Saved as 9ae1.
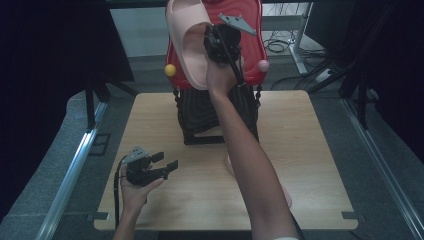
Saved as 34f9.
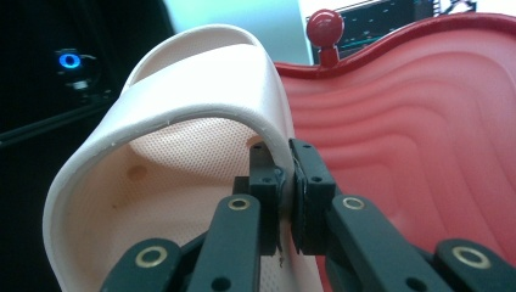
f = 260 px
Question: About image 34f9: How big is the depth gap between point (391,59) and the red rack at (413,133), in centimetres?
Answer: 3.2 centimeters

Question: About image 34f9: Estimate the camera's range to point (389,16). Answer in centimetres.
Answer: 115.9 centimeters

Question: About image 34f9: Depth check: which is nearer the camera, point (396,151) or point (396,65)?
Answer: point (396,151)

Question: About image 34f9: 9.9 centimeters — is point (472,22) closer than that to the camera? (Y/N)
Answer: N

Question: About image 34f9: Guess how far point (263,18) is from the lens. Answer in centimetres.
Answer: 117.9 centimeters

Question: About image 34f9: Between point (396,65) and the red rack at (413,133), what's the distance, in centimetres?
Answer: 6.2 centimeters

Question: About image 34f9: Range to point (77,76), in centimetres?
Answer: 99.2 centimeters

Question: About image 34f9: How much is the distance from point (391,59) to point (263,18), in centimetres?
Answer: 109.5 centimeters

